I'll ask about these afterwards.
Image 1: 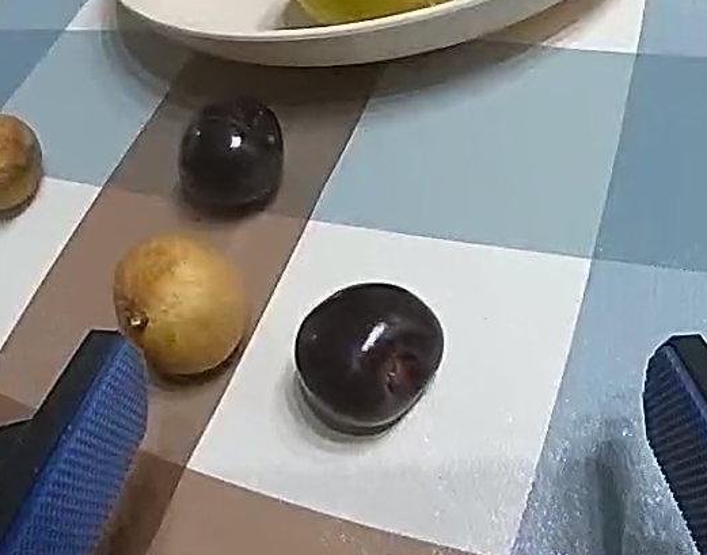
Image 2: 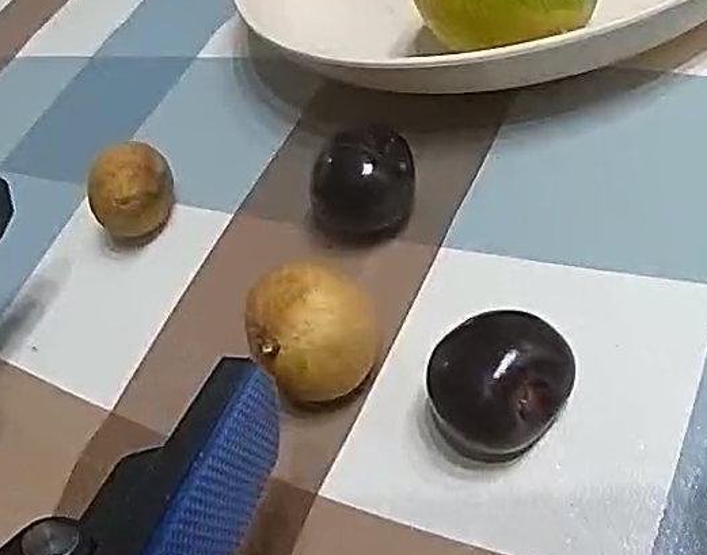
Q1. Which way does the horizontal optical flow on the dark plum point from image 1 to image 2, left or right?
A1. right

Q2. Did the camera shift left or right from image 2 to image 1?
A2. right

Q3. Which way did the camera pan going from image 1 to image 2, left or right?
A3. left

